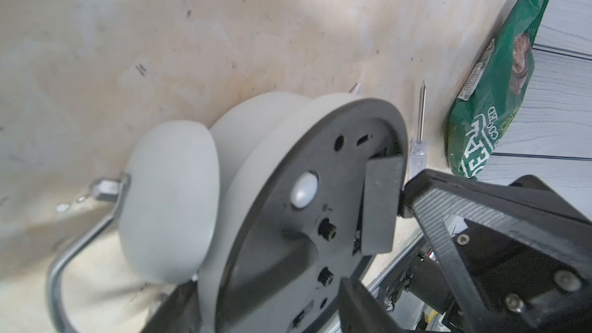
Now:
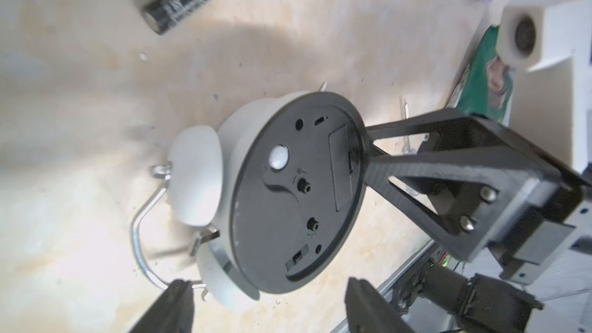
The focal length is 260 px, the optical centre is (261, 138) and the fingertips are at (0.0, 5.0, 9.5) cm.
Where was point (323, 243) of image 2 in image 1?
[330, 295]
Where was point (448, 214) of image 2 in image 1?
[488, 279]
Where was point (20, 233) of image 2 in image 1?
out of view
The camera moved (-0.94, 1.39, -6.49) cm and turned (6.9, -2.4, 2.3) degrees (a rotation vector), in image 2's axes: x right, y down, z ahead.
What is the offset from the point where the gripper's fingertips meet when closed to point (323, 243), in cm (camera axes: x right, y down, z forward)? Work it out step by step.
Match in image 1: (330, 295)
Lens distortion: small
Corrected for the turn = (330, 295) rotated by (-6.9, 2.4, -2.3) degrees = (356, 340)
Disparity in y = 340 - 243 = 97 px
Pixels from centre = 340 - 138 = 202 px
Depth = (focal length * move down - pixels from centre * move ahead) / disparity = (260 * 1.39 - 202 * (-6.49)) / 97 = (361.4 - (-1310.98)) / 97 = 1672.38 / 97 = 17.2 cm
Right of the camera ~ 4.1 cm
Down from the camera ~ 6.5 cm
Offset = (right, down, depth) - fingertips = (4.1, 6.5, 17.2) - (0.0, 5.0, 9.5) = (4.1, 1.5, 7.7) cm
Between the fingers? no
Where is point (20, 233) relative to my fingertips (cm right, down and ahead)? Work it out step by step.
Match in image 1: out of view, so can't triangulate
Depth ~ 11.4 cm
Right of the camera ~ -10.6 cm
Down from the camera ~ 3.9 cm
Offset = (right, down, depth) - fingertips = (-10.6, 3.9, 11.4) - (0.0, 5.0, 9.5) = (-10.6, -1.1, 1.9) cm
Between the fingers? no
